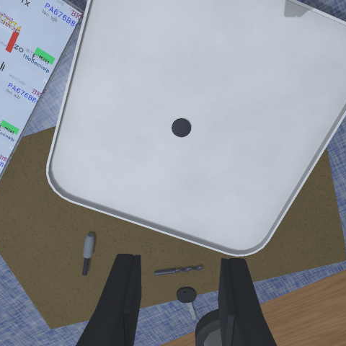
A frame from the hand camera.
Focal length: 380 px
depth to the book at (0, 81): 0.354 m.
viewer distance to the plug at (87, 251): 0.442 m.
the tray at (232, 99) z-depth: 0.363 m.
sensor-to-coin at (181, 127) distance: 0.376 m.
depth at the point at (201, 199): 0.414 m.
the book at (0, 81) ↔ the plug at (87, 251) distance: 0.206 m.
depth at the point at (24, 214): 0.437 m.
